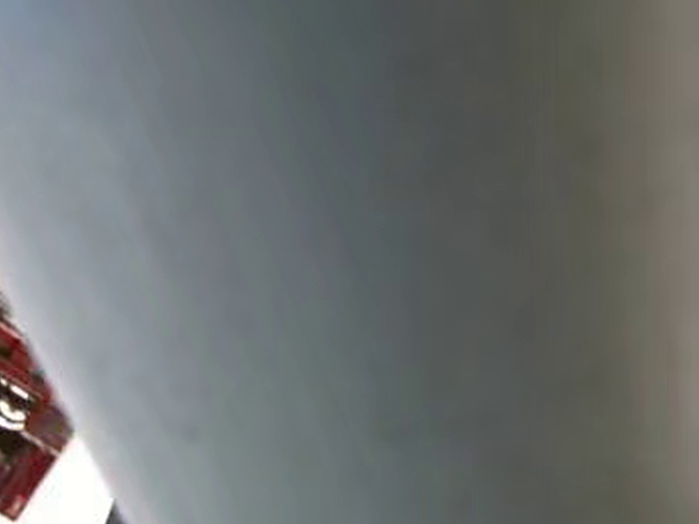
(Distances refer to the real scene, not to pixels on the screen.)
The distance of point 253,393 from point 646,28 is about 33 millimetres.
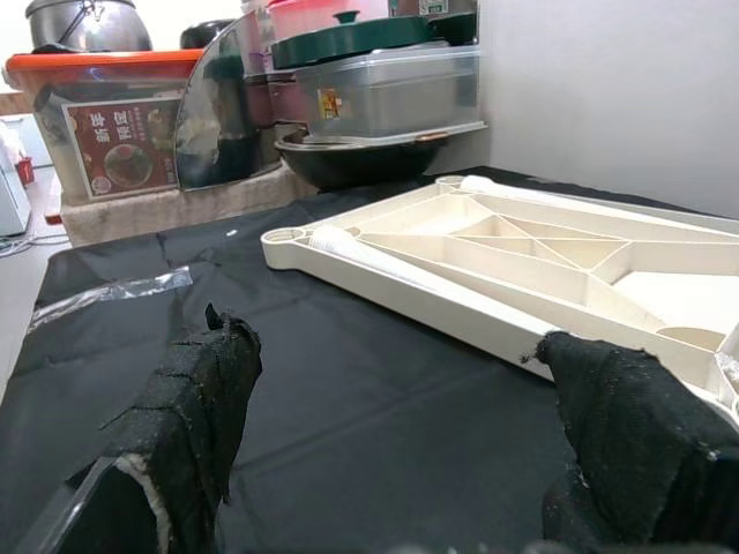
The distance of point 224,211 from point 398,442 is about 813 millimetres.
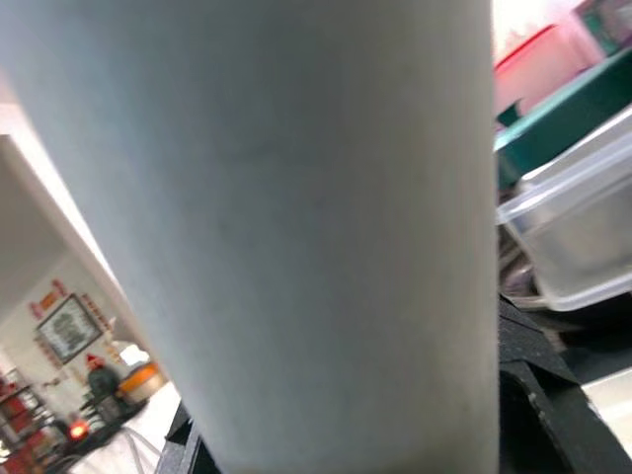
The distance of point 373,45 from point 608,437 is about 66 millimetres.
